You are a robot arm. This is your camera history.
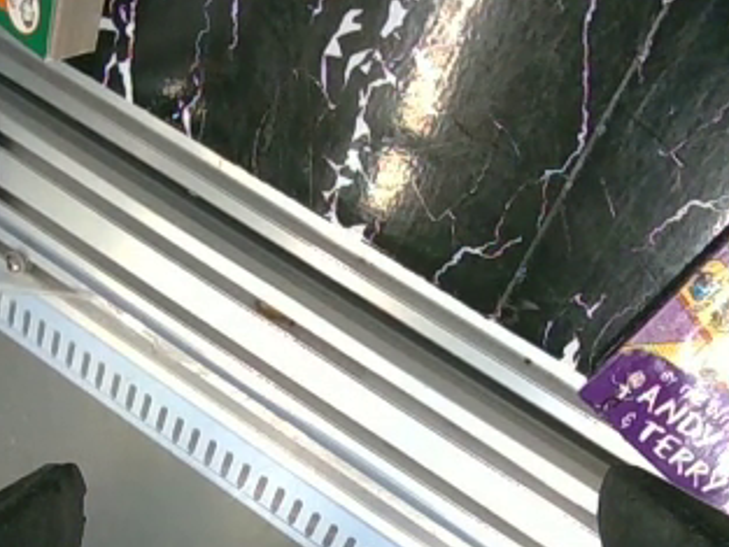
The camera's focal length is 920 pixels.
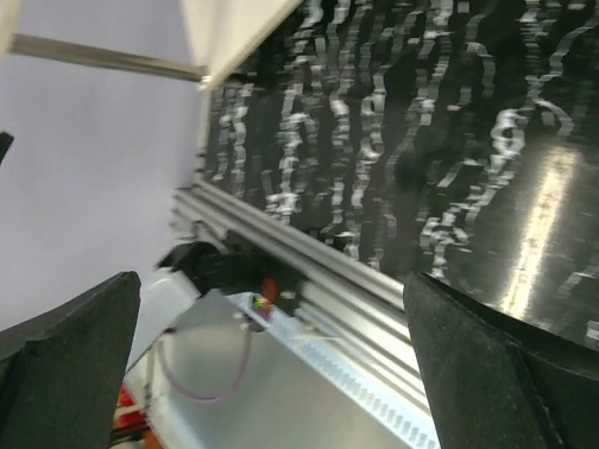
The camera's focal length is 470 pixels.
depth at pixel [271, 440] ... 73 centimeters.
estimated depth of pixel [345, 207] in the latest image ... 59 centimeters.
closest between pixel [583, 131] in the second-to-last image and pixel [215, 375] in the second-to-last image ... Pixel [583, 131] in the second-to-last image.
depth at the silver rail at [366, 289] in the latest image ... 57 centimeters.
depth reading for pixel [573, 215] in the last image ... 39 centimeters.
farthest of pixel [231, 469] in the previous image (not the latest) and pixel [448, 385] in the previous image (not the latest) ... Pixel [231, 469] in the previous image (not the latest).
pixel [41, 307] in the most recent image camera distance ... 83 centimeters.
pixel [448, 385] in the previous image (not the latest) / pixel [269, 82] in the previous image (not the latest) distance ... 15 centimeters.
